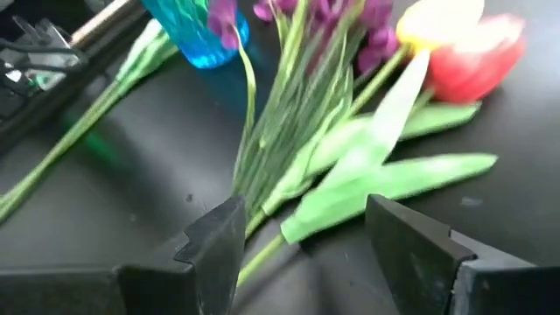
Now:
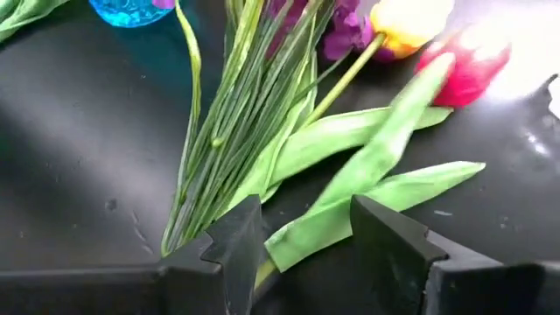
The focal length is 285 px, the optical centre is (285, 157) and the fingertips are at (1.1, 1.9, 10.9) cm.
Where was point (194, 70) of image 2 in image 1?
[250, 92]
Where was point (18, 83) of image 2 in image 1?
[134, 117]
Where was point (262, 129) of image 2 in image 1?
[301, 132]
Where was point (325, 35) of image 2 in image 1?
[359, 51]
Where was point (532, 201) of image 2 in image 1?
out of view
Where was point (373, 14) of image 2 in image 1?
[398, 29]
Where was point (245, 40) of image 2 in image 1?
[288, 63]
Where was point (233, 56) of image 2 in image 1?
[279, 75]
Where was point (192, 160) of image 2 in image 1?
[245, 160]
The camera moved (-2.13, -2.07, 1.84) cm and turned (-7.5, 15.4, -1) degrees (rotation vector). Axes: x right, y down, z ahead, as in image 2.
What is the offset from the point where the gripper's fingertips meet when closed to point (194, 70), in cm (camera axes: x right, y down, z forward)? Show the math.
In image 1: (250, 92)
Lens distortion: small
Without the rotation = (250, 92) rotated by (7.5, -15.4, 1) degrees = (166, 43)
Parallax in x = 166 - 194 = -28 px
Pixels from centre = 166 - 285 = -119 px
Depth = (focal length · move right - pixels from centre · move ahead) / parallax = (285 · (-2.13) - (-119) · 1.84) / (-28) = (-607.05 - (-218.96)) / (-28) = -388.09 / (-28) = 13.9 cm
Right of the camera = (x - centre x) · depth / focal length = (194 - 285) · 13.9 / 285 = -4.4 cm
Down from the camera = (y - centre y) · depth / focal length = (70 - 157) · 13.9 / 285 = -4.2 cm
From the fingertips = (right, down, depth) - fingertips = (-4.4, -4.2, 13.9) - (1.1, 1.9, 10.9) = (-5.5, -6.1, 3.0) cm
Between the fingers? no
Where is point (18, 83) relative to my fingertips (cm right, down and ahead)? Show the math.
In image 1: (134, 117)
Lens distortion: small
Without the rotation = (134, 117) rotated by (7.5, -15.4, 1) degrees = (10, 60)
Parallax in y = 60 - 83 = -23 px
Pixels from centre = 60 - 157 = -97 px
Depth = (focal length · move down - pixels from centre · move ahead) / parallax = (285 · (-2.07) - (-97) · 1.84) / (-23) = (-589.95 - (-178.48)) / (-23) = -411.47 / (-23) = 17.9 cm
Right of the camera ≈ -17.0 cm
Down from the camera ≈ -4.7 cm
From the fingertips = (right, down, depth) - fingertips = (-17.0, -4.7, 17.9) - (1.1, 1.9, 10.9) = (-18.1, -6.6, 7.0) cm
Between the fingers? no
